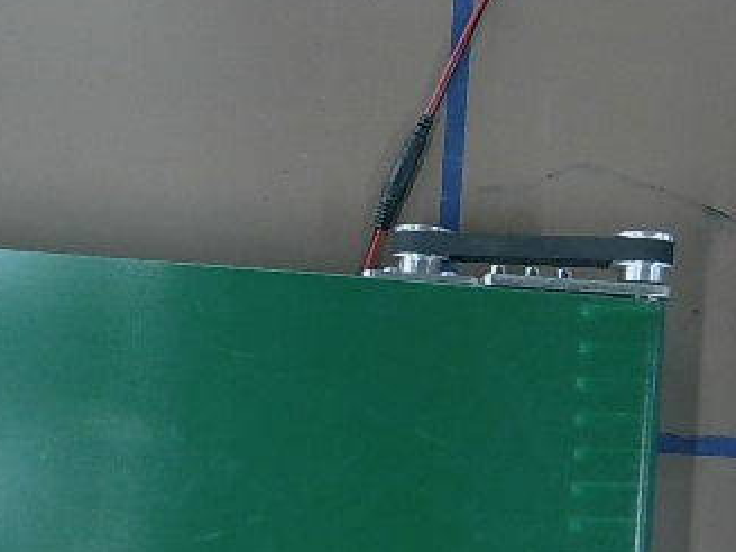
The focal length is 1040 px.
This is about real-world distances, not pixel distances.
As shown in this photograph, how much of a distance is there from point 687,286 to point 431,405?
16.0cm

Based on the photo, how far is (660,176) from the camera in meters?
0.520

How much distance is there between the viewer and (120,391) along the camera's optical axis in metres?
0.439

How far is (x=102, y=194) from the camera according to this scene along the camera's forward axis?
51.8 centimetres

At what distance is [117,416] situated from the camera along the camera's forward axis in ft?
1.436

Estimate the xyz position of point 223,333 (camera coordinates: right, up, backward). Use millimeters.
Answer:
(-61, -24, -441)

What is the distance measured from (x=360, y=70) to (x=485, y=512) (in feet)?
0.749

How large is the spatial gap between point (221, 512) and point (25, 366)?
0.338 feet

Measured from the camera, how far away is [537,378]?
17.30 inches

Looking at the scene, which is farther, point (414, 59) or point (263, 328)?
point (414, 59)

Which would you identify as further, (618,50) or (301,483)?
(618,50)

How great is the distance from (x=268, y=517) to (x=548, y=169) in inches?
8.71

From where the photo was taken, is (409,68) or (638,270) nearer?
(638,270)

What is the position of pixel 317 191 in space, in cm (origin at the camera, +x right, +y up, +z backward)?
(-2.5, 4.1, -51.8)

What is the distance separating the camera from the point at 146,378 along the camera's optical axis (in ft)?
1.442

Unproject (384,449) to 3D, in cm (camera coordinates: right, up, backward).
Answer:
(0.7, -7.4, -43.6)

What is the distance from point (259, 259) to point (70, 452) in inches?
5.30

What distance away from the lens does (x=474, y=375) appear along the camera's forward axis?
439 millimetres

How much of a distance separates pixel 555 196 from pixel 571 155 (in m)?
0.022

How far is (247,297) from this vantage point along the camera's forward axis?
443mm

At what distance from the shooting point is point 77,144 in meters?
0.521
